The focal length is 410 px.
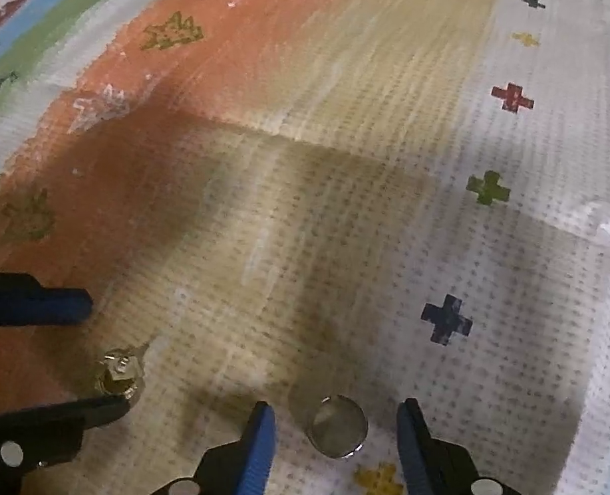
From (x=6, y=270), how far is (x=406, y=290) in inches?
6.92

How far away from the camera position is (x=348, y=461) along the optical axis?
11.0 cm

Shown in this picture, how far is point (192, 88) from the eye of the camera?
0.189m

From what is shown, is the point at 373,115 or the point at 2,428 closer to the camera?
the point at 2,428

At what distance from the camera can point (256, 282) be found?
0.461ft

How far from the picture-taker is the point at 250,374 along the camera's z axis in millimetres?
126

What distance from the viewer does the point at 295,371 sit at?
0.409 feet

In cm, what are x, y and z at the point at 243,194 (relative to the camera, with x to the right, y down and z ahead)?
(-2.4, -2.1, 15.6)

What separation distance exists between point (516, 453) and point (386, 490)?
0.043 metres

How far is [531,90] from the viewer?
0.545ft

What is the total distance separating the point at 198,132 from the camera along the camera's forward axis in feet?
0.573

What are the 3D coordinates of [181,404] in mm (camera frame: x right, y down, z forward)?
(-42, 51, 124)

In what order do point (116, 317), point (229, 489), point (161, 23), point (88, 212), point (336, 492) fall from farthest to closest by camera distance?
point (161, 23), point (88, 212), point (116, 317), point (336, 492), point (229, 489)

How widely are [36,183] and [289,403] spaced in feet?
0.551

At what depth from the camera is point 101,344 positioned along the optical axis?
13.7cm

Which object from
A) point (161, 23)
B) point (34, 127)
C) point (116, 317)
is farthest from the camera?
point (161, 23)

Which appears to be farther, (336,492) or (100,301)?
(100,301)

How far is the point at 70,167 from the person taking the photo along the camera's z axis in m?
0.177

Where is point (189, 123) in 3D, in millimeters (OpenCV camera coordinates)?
(-53, -58, 178)

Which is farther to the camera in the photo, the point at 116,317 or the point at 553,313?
the point at 116,317

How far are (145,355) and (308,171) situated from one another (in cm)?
9.1

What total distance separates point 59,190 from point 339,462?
171 millimetres

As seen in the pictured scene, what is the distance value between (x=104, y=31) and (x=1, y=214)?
14.6 centimetres
